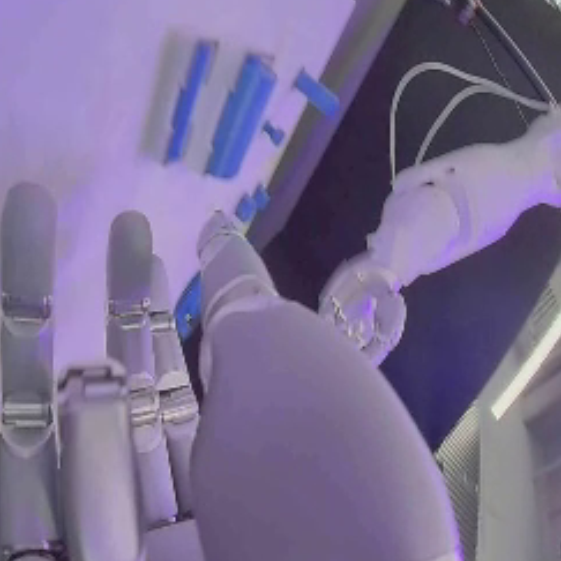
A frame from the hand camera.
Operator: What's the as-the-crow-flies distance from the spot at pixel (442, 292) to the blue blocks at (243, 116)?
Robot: 107.4 centimeters
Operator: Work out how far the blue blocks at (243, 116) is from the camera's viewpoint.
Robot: 16.6 centimeters
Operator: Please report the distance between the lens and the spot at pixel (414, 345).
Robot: 115.7 centimeters
